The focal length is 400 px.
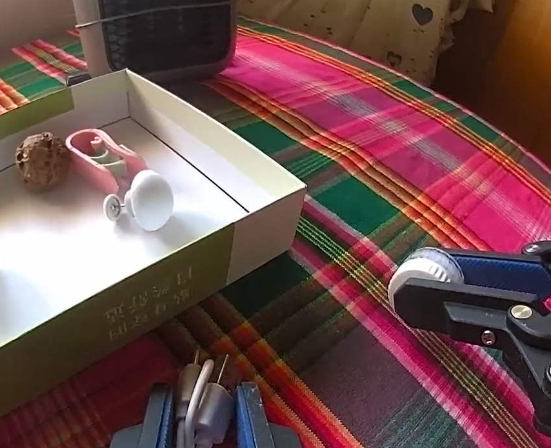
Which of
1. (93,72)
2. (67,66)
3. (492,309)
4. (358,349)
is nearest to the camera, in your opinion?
(492,309)

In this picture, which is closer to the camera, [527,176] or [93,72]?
[93,72]

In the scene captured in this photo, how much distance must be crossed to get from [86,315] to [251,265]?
71mm

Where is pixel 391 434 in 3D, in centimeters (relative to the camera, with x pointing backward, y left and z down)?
(-12.0, -4.3, 7.0)

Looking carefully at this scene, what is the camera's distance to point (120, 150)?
0.600 feet

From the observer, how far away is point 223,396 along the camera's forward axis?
4.22 inches

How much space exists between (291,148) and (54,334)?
0.18 meters

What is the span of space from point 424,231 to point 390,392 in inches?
3.80

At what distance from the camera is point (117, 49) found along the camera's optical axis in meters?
0.24

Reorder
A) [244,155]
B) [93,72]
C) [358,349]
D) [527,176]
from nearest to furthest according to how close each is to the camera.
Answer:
[358,349] → [244,155] → [93,72] → [527,176]

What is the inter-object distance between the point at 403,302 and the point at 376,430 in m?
0.05

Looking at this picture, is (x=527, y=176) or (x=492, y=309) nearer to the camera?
(x=492, y=309)

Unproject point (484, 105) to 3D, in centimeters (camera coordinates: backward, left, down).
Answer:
(-84.9, -51.6, -30.3)

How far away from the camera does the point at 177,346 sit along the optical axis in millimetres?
132

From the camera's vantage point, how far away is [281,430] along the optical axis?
9.0 cm

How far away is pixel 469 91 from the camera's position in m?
0.86

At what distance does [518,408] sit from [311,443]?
9.6 cm

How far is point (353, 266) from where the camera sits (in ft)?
0.57

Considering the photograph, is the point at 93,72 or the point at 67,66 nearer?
the point at 93,72

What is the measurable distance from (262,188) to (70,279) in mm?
89

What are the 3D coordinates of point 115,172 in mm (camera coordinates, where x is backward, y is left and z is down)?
(-182, 76, -27)

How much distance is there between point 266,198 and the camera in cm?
17.3

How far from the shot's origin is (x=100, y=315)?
0.352 ft
